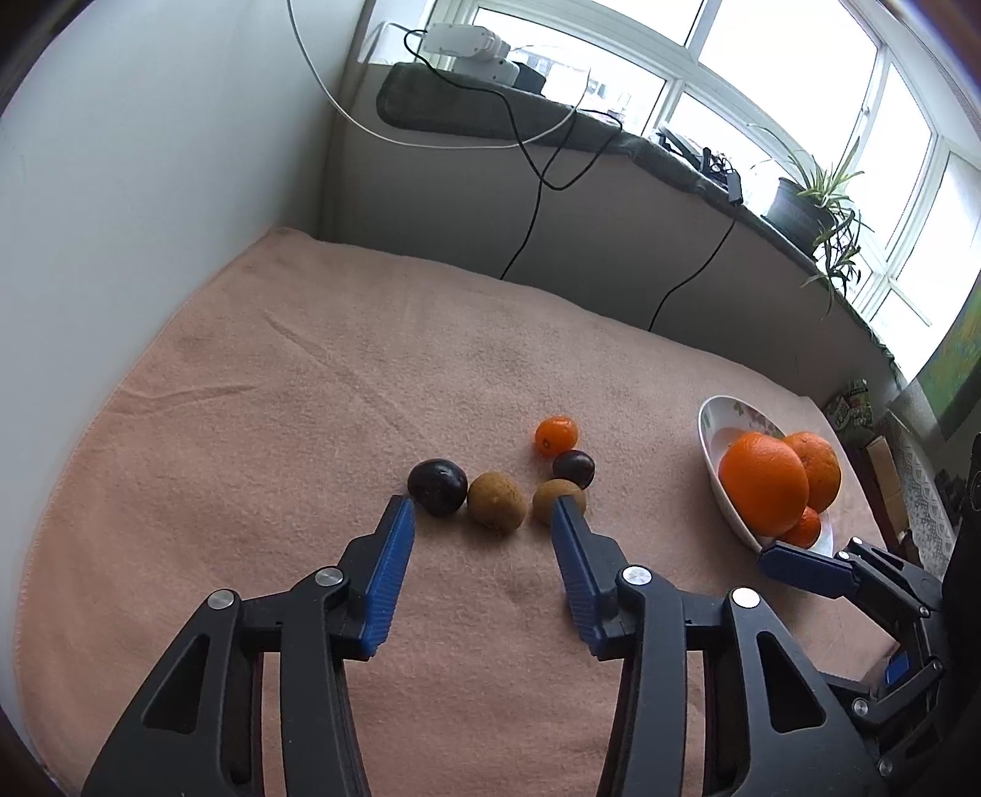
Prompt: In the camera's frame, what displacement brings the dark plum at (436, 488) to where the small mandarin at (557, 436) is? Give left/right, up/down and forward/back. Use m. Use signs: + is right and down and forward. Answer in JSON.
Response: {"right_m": 0.063, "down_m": -0.020, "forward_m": 0.046}

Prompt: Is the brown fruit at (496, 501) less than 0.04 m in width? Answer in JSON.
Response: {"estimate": true}

